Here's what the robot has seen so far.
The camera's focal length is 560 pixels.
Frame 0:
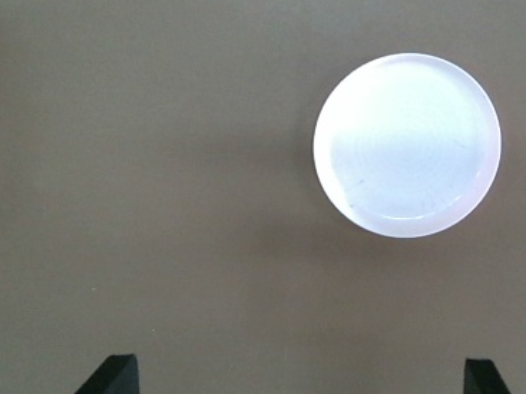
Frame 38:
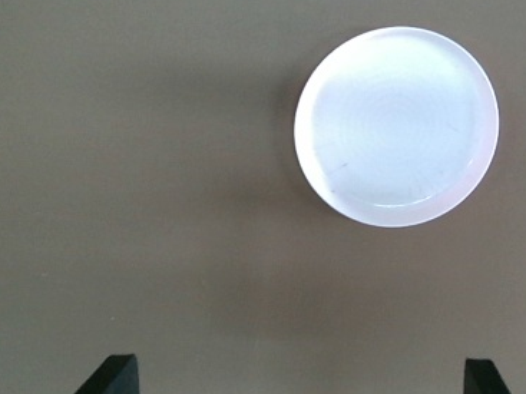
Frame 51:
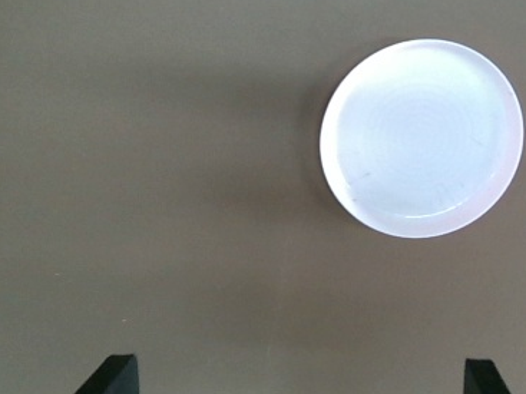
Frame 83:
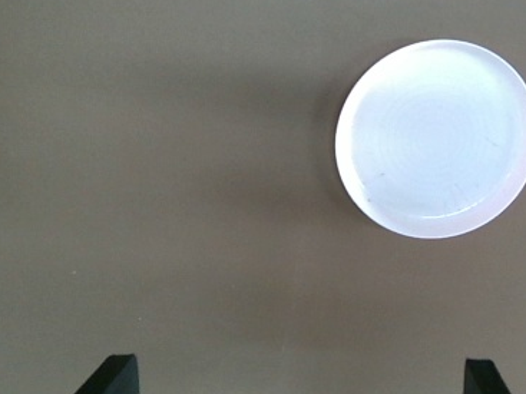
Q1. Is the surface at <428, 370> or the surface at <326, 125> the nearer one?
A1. The surface at <326, 125> is the nearer one.

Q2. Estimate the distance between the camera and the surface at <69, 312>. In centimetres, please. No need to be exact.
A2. About 59 centimetres.

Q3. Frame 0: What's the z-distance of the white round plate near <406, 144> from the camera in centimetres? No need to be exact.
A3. The white round plate near <406, 144> sits about 54 centimetres away.

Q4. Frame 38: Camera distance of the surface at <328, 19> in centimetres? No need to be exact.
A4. It's about 47 centimetres away.

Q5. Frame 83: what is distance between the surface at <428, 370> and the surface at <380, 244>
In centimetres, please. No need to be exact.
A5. Estimated: 16 centimetres.

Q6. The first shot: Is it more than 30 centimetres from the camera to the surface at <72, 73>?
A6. Yes

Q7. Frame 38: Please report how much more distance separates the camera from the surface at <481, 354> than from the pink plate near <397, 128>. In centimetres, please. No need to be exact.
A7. That's about 8 centimetres.

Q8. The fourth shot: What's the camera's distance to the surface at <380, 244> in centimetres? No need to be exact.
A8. The depth is 54 centimetres.

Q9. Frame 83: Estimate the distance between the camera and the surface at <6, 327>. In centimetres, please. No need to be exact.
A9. Roughly 60 centimetres.

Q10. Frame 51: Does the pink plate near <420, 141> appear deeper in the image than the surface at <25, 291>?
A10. No

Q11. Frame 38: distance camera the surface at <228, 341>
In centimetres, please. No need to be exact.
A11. Around 59 centimetres.

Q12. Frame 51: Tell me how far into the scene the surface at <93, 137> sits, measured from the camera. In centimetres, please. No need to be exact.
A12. The camera is 52 centimetres from the surface at <93, 137>.

